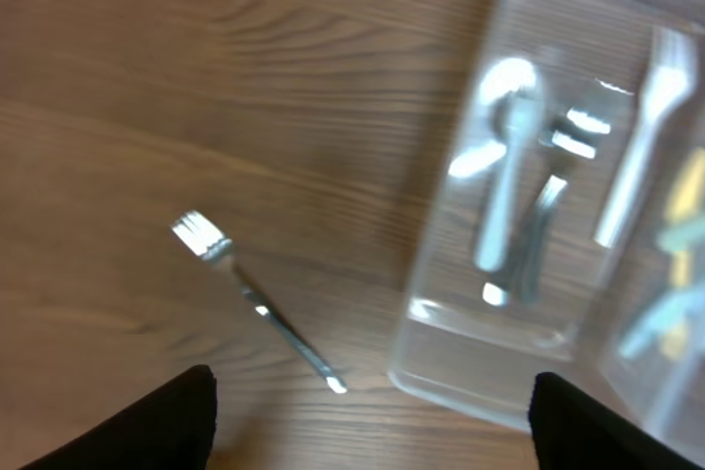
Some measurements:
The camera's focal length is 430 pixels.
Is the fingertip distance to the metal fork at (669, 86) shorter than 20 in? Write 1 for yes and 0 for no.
1
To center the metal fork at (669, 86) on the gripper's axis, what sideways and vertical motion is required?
right by 9.1 in and up by 1.3 in
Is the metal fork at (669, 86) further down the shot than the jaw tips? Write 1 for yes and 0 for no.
0
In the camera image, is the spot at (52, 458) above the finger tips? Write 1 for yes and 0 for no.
0
